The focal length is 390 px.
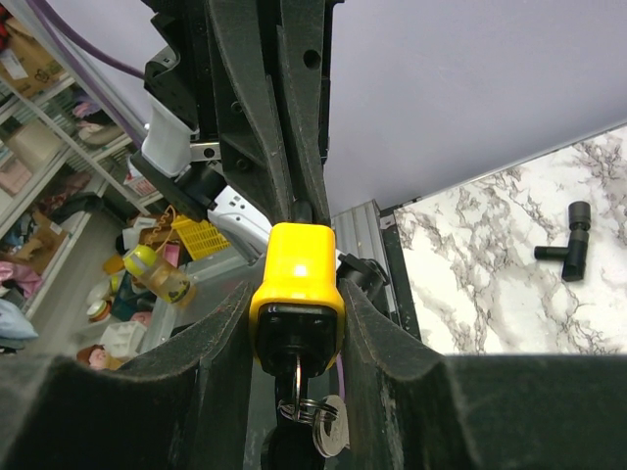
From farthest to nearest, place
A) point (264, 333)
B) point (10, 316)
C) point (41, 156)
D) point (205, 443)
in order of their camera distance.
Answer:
point (41, 156)
point (10, 316)
point (264, 333)
point (205, 443)

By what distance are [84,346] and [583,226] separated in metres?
2.582

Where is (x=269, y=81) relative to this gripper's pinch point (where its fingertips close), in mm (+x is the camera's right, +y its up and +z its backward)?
(-14, 87, -18)

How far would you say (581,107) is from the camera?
0.675 meters

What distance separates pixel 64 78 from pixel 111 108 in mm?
1694

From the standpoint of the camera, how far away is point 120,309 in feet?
7.143

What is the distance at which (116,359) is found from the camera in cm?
181.5

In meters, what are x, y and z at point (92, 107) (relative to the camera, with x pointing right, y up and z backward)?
(-1.242, 0.722, -2.114)

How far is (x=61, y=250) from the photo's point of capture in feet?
6.732

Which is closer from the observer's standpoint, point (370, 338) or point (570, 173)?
point (370, 338)

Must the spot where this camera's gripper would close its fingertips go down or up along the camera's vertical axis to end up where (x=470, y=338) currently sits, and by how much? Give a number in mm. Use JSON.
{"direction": "down", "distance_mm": 123}

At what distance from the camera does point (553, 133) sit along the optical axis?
0.711m

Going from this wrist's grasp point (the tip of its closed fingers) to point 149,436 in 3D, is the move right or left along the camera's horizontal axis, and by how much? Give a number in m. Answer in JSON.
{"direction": "left", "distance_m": 0.019}

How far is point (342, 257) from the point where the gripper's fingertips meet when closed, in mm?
395

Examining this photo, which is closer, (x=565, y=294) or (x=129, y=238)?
(x=565, y=294)

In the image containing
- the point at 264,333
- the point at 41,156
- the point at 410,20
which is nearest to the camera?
the point at 264,333

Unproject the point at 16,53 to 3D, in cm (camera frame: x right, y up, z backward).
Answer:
(-143.3, 87.9, -181.9)

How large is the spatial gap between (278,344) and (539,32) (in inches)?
27.34

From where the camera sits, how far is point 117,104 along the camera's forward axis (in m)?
0.632

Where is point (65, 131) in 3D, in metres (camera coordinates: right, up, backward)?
(-1.451, 0.610, -2.200)

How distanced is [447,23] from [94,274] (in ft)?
8.799

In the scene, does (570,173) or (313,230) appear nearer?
(313,230)

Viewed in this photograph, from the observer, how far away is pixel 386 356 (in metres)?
0.075

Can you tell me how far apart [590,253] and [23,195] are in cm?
240.0

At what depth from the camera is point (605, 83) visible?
647 millimetres

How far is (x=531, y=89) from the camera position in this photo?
65.3 cm

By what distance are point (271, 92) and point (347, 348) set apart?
11.2 cm
